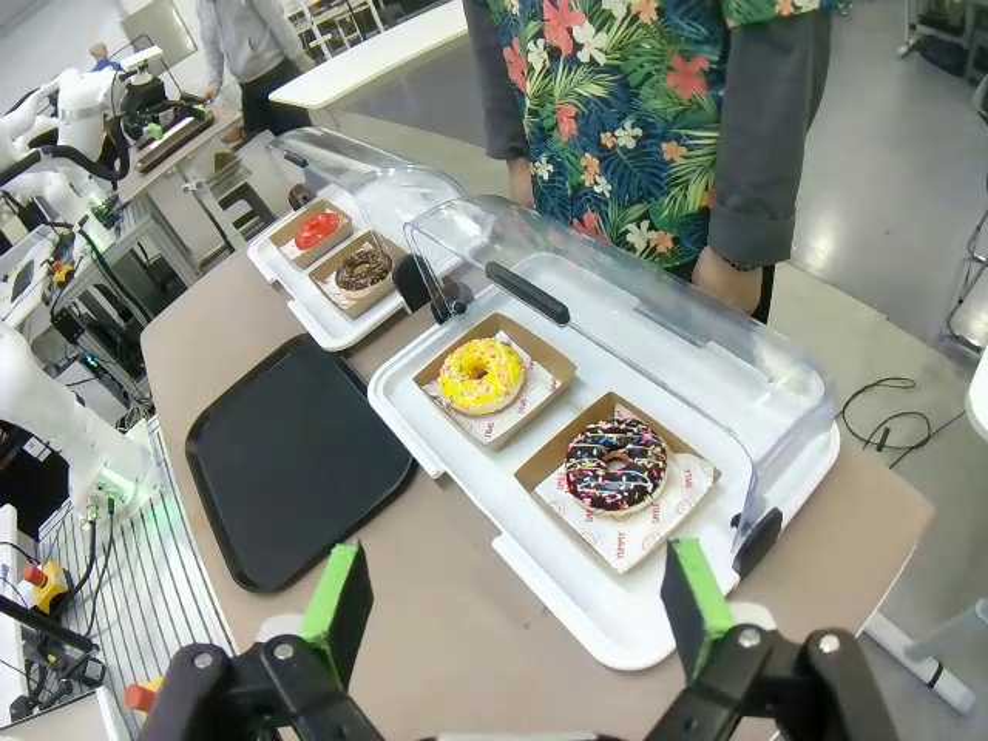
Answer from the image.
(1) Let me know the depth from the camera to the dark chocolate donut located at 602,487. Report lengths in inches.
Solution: ~18.2 in
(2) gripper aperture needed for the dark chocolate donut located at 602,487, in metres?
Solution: ~0.087 m
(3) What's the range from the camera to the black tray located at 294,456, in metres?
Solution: ~0.662 m
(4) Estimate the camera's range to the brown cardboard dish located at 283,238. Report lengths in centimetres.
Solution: ~98.9 cm
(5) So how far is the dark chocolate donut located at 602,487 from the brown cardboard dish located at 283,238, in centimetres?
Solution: ~80.0 cm
